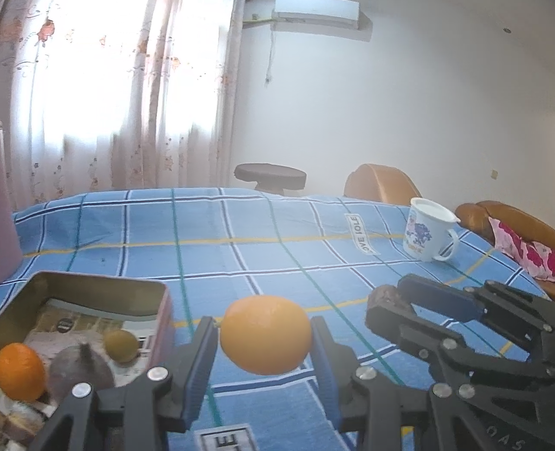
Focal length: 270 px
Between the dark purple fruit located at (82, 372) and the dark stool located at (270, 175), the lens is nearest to the dark purple fruit.
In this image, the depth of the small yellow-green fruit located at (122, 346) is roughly 15.7 cm.
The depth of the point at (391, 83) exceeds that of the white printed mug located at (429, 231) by 172.2 cm.
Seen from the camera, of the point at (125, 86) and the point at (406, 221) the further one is the point at (125, 86).
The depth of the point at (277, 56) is 223.7 cm.
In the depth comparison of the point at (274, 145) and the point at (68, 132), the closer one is the point at (68, 132).
